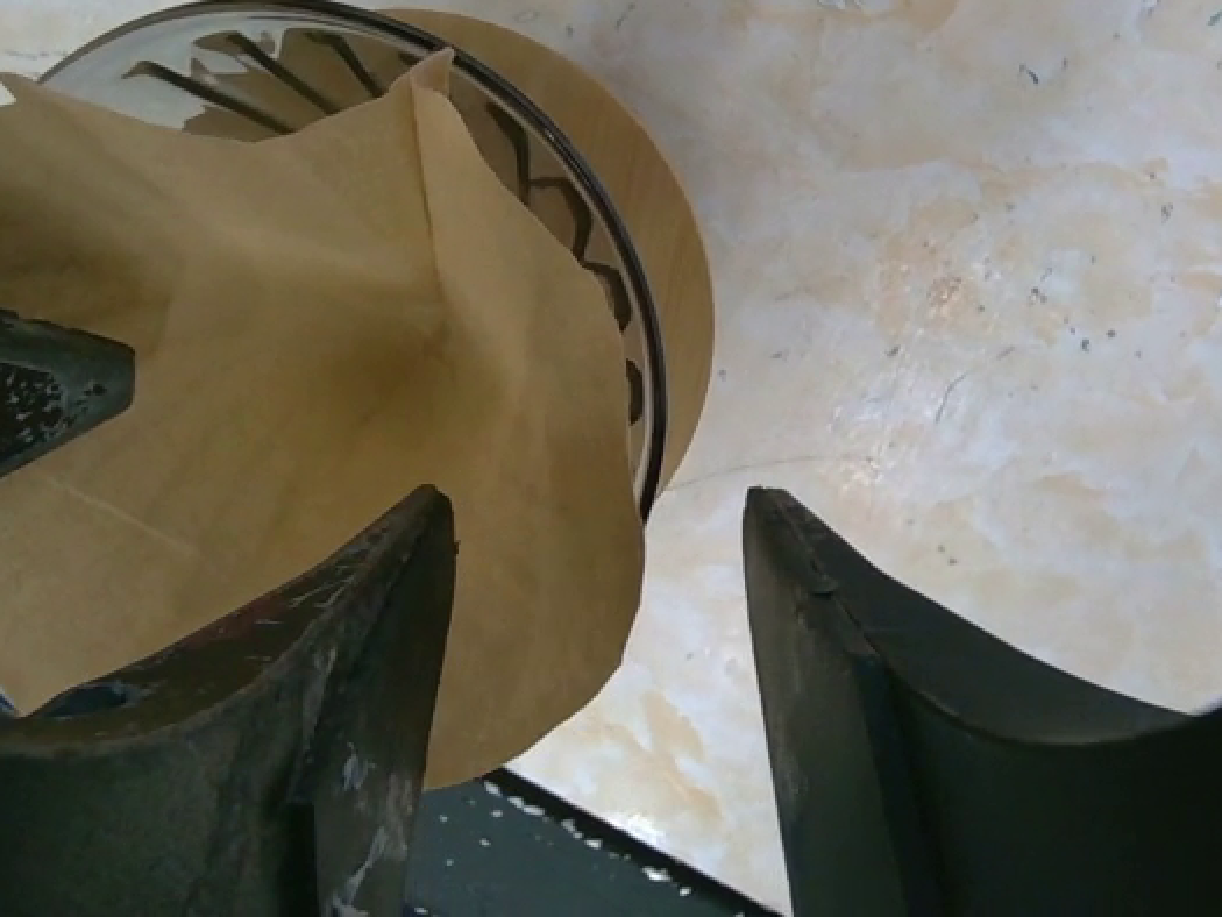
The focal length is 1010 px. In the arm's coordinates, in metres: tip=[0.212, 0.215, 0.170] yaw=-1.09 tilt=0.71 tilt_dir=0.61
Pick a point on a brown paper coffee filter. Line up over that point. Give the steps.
Brown paper coffee filter: at (364, 324)
Going straight down, the gripper lands at: (602, 504)
Offset right in the image ≈ -0.044 m
Offset up in the image ≈ 0.022 m
Image right, in the arm's axes = (cos(yaw), sin(yaw)) = (cos(-1.09), sin(-1.09)) = (0.462, -0.887)
Image up, in the arm's axes = (-sin(yaw), cos(yaw)) = (0.887, 0.462)
Move = offset right · image right + offset up · image up = -0.044 · (0.462, -0.887) + 0.022 · (0.887, 0.462) = (-0.001, 0.049) m
Target = tip + move = (0.212, 0.215) + (-0.001, 0.049) = (0.211, 0.264) m
Distance to move = √((-0.001)² + 0.049²) = 0.049 m
Lined up before moving (within 0.02 m)? 0.049 ≥ 0.02, so no
